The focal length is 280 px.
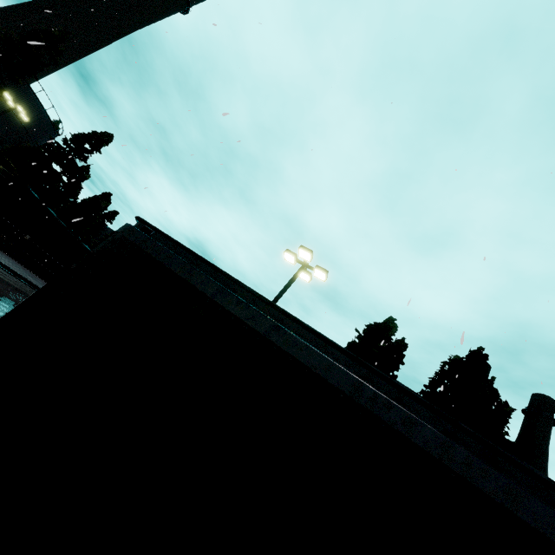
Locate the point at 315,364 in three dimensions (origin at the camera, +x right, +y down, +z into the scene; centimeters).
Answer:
(20, 47, 150)

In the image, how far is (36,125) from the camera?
34250 millimetres

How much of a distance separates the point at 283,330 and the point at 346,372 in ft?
1.35

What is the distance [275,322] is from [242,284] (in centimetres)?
35

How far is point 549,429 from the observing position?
3378cm

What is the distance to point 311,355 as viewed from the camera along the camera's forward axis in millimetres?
1531

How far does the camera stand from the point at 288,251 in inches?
543

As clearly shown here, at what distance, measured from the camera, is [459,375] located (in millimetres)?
15570

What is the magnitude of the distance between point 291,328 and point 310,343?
0.47 ft

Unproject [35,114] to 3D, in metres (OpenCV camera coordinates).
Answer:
(-28.94, -19.59, 33.25)

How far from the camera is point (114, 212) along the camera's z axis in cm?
6725

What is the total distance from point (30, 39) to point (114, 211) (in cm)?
4300

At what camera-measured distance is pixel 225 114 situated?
9.11ft

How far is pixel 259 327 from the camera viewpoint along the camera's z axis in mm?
1647

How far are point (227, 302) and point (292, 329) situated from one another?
44 centimetres

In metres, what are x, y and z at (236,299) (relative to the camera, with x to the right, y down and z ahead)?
(-0.26, 0.14, 1.76)

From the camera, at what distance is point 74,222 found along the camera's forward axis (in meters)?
51.3

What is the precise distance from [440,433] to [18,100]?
46931 mm
